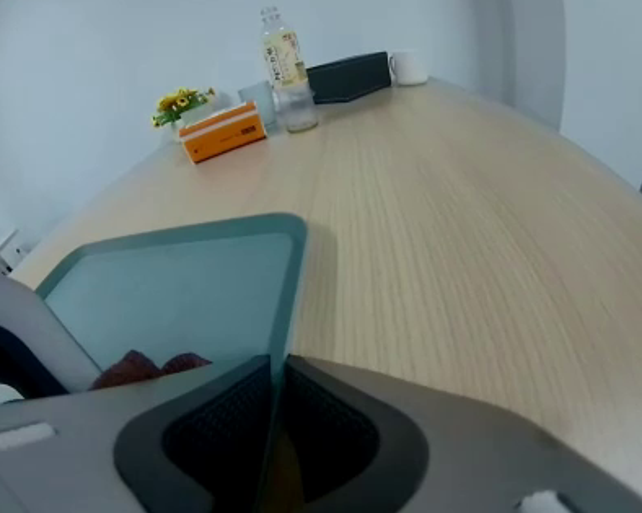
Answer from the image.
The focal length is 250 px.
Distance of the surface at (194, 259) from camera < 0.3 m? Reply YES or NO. YES.
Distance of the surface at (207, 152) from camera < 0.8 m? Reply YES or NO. YES.
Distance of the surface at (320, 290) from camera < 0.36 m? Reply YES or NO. YES.
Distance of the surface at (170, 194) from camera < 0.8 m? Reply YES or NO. YES.
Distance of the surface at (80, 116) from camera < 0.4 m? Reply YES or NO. NO.
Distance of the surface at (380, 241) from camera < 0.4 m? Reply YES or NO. YES.
